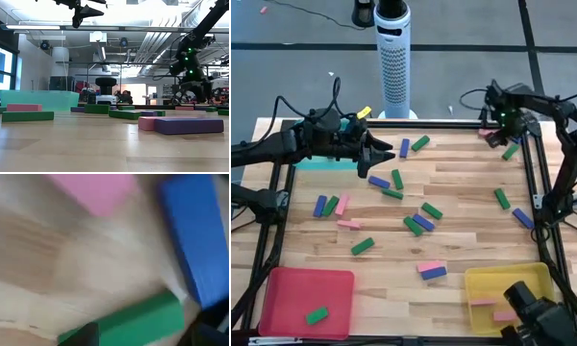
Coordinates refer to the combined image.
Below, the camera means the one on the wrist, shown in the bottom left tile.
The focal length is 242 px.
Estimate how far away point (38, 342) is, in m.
0.144
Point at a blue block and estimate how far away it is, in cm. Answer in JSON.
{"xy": [196, 235], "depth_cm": 12.0}
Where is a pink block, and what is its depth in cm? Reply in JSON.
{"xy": [85, 178], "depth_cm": 9.6}
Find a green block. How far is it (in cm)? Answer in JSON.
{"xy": [132, 327], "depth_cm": 14.5}
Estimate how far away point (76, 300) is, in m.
0.137
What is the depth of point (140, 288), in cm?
14.4
